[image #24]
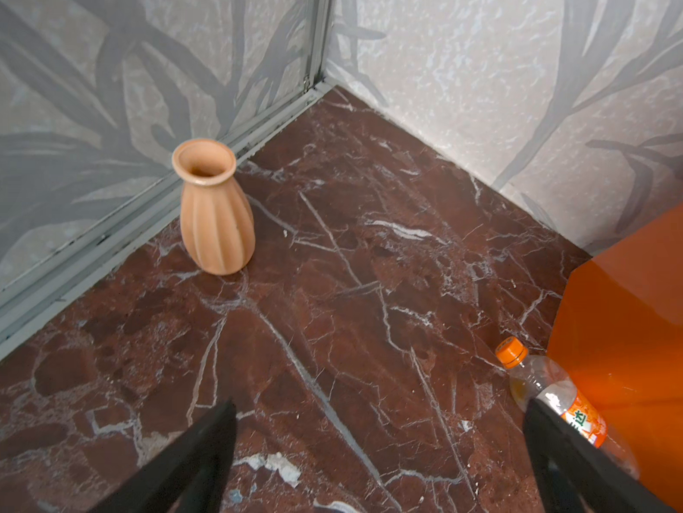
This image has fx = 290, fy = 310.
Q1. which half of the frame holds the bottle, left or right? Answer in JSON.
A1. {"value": "right"}

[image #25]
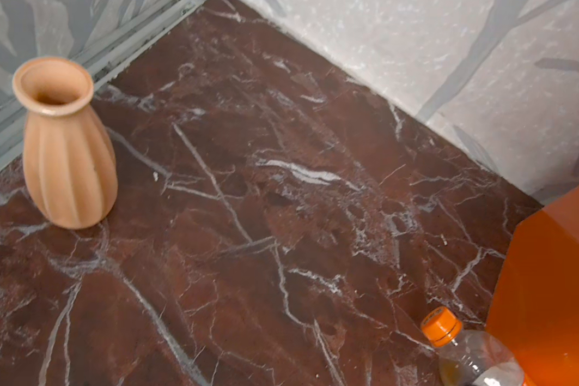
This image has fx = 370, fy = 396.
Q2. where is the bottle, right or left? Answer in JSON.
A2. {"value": "right"}

